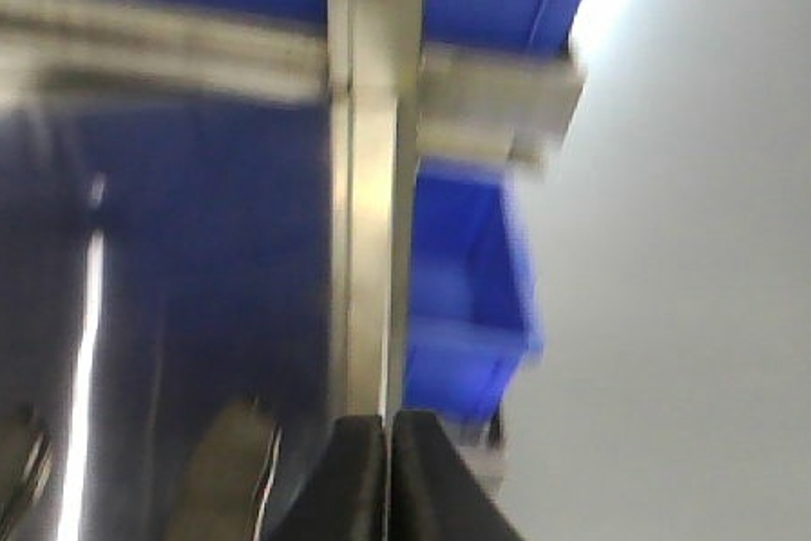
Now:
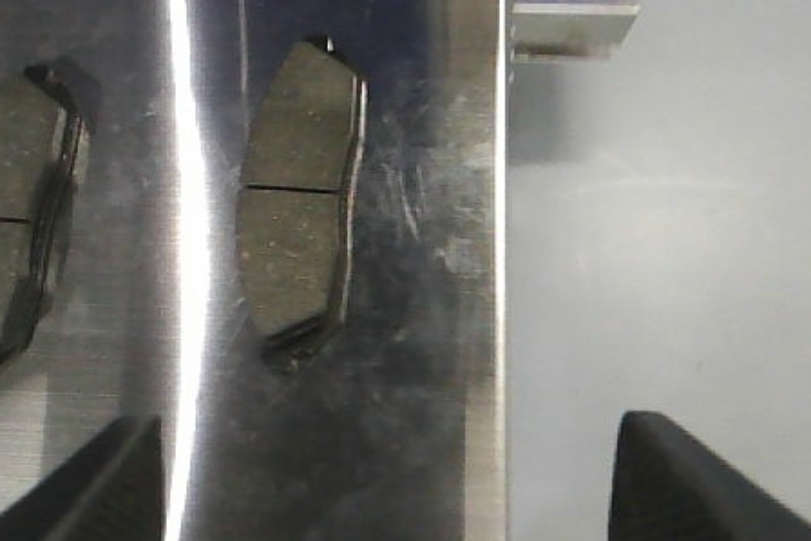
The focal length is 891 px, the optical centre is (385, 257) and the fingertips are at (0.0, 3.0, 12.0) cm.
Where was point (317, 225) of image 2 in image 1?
[233, 524]
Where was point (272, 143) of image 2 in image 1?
[204, 466]
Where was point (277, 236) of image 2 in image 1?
[201, 531]
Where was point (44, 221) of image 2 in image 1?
[5, 522]
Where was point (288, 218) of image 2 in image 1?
[212, 518]
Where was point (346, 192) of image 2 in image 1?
[258, 505]
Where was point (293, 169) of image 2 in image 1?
[220, 483]
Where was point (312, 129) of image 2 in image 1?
[236, 458]
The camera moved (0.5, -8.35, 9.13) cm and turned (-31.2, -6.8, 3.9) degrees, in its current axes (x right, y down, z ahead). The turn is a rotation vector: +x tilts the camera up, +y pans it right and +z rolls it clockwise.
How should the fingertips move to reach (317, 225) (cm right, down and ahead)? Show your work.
In image 1: (233, 524)
Lens distortion: small
With the camera's turn undone = (233, 524) rotated by (31.2, 6.8, -3.9) degrees = (345, 32)
Disparity in y = 32 - 225 = -193 px
Pixels from centre = 32 - 257 = -225 px
Depth = (focal length * move down - pixels from centre * move ahead) / disparity = (891 * (-8.35) - (-225) * 9.13) / (-193) = (-7439.85 - (-2054.25)) / (-193) = -5385.6 / (-193) = 27.9 cm
Right of the camera = (x - centre x) * depth / focal length = (317 - 385) * 27.9 / 891 = -2.1 cm
Down from the camera = (y - centre y) * depth / focal length = (225 - 257) * 27.9 / 891 = -1.0 cm
Offset = (right, down, depth) - fingertips = (-2.1, -1.0, 27.9) - (0.0, 3.0, 12.0) = (-2.1, -4.0, 15.9) cm
If I closed now, would that point be between the fingertips? no
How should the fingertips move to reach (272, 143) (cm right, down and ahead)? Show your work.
In image 1: (204, 466)
Lens distortion: small
With the camera's turn undone = (204, 466) rotated by (31.2, 6.8, -3.9) degrees = (310, -24)
Disparity in y = -24 - 143 = -167 px
Pixels from centre = -24 - 257 = -281 px
Depth = (focal length * move down - pixels from centre * move ahead) / disparity = (891 * (-8.35) - (-281) * 9.13) / (-167) = (-7439.85 - (-2565.53)) / (-167) = -4874.32 / (-167) = 29.2 cm
Right of the camera = (x - centre x) * depth / focal length = (272 - 385) * 29.2 / 891 = -3.7 cm
Down from the camera = (y - centre y) * depth / focal length = (143 - 257) * 29.2 / 891 = -3.7 cm
Offset = (right, down, depth) - fingertips = (-3.7, -3.7, 29.2) - (0.0, 3.0, 12.0) = (-3.7, -6.7, 17.2) cm
If I closed now, would that point be between the fingertips? no
